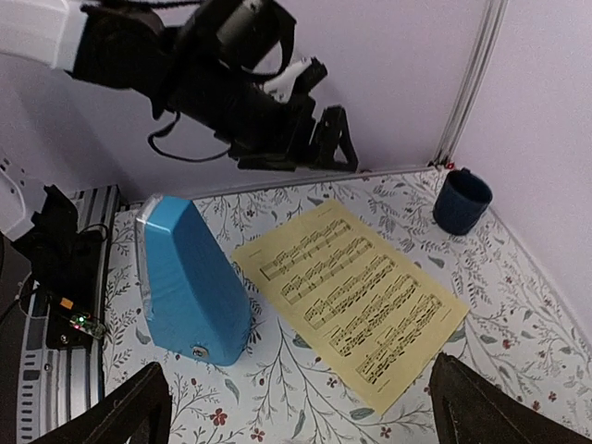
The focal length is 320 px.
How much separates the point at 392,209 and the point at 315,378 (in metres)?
0.329

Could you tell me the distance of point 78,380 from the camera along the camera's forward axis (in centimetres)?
28.3

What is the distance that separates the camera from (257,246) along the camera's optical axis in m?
0.461

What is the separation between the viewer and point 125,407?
0.067 metres

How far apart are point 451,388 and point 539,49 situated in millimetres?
620

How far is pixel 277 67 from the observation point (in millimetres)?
472

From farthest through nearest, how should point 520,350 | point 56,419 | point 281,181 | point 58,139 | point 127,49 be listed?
point 281,181, point 58,139, point 520,350, point 56,419, point 127,49

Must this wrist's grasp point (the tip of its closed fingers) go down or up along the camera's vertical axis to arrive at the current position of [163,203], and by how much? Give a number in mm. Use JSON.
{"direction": "up", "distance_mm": 66}

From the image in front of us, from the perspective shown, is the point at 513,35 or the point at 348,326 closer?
the point at 348,326

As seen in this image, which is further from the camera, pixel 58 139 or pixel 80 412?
pixel 58 139

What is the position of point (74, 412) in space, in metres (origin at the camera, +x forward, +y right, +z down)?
(0.255, -0.259, 0.222)

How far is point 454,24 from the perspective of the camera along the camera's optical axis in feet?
1.560

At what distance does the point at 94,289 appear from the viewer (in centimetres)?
36.6

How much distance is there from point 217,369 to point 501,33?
75.4 cm

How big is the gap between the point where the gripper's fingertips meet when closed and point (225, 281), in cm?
21.0

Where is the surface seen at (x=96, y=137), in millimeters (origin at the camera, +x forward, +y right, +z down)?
(452, -344, -142)

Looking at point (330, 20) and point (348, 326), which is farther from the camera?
point (330, 20)

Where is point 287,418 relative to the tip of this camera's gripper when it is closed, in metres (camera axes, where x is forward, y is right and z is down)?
(0.202, -0.013, 0.161)

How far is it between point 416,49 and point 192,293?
554 mm

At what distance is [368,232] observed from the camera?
50.0cm

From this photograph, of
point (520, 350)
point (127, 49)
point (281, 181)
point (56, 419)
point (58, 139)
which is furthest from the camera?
point (281, 181)

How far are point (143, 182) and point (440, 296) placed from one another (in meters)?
0.549

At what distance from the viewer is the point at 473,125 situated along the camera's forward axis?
608 millimetres

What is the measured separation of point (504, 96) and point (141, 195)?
2.466 ft

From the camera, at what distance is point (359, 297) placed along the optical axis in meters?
0.415

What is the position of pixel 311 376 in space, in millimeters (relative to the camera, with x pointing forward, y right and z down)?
(333, 16, 180)

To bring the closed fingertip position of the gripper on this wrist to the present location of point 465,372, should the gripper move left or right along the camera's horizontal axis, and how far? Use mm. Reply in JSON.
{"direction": "right", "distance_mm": 48}
